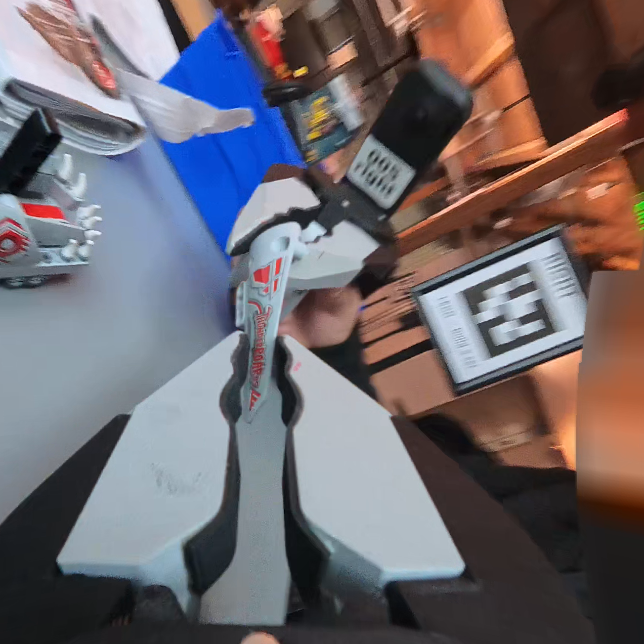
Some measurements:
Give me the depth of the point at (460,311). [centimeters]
The point at (460,311) is at a depth of 89.3 centimetres.
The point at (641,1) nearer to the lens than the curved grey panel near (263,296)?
no
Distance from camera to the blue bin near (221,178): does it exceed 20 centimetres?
yes
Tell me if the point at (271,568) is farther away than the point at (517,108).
no
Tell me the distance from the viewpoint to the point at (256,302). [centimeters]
The range from the camera to the point at (256,302) is 16.0 centimetres.
